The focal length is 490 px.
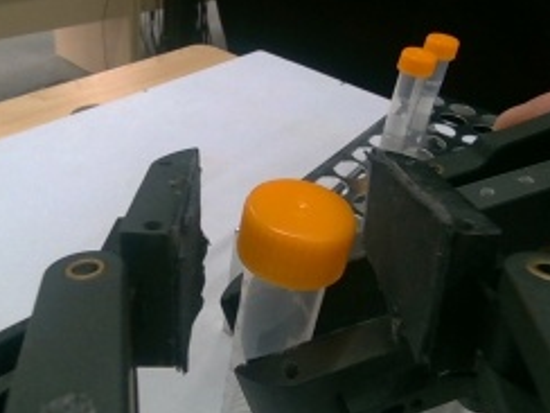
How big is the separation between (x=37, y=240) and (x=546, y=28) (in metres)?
0.962

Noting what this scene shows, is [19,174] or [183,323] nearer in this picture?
[183,323]

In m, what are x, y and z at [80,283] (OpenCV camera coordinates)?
(-0.028, 0.011, 0.068)

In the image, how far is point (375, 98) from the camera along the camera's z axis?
55.7cm

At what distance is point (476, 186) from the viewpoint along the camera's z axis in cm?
13.4

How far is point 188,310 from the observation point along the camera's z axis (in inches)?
3.40

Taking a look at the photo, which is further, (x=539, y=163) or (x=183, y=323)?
(x=539, y=163)

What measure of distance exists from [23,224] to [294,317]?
27.5 centimetres

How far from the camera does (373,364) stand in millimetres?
99

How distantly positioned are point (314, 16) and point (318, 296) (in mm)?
1260

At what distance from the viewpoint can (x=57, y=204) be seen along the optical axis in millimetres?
335

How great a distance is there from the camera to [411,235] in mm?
87

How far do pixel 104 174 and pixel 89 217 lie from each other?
0.175ft

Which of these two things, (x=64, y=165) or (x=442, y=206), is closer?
(x=442, y=206)

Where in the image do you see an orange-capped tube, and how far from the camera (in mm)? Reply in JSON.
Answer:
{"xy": [287, 285], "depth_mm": 90}

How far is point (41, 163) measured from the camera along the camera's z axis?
37.1 centimetres

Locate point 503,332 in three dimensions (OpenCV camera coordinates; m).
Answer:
(0.032, 0.018, 0.072)

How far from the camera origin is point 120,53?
178.1 cm
